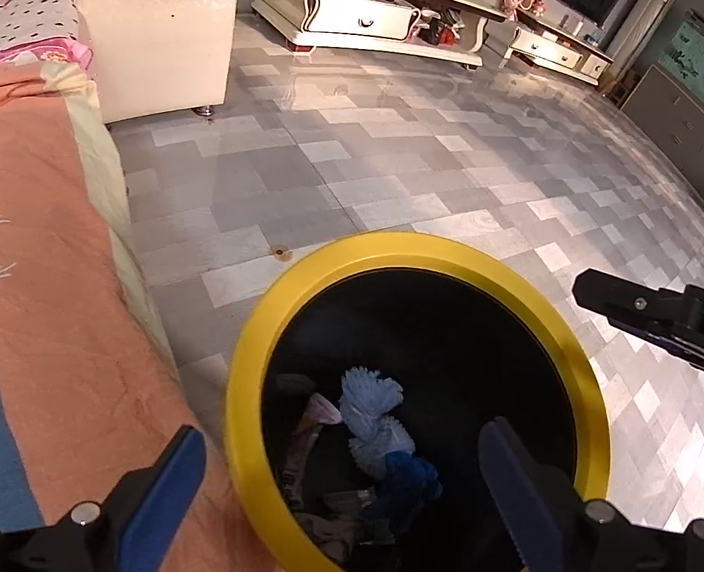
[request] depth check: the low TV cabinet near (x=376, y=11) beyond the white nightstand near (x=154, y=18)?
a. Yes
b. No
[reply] a
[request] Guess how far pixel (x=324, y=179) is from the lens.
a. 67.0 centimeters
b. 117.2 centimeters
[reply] b
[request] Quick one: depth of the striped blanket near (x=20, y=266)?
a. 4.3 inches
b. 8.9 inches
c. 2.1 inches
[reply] b
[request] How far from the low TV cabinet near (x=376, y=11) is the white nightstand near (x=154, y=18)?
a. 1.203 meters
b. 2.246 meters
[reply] a
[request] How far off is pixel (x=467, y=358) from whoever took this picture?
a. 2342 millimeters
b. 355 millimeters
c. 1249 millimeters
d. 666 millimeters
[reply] b
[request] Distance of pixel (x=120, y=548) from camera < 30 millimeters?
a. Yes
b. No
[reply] b
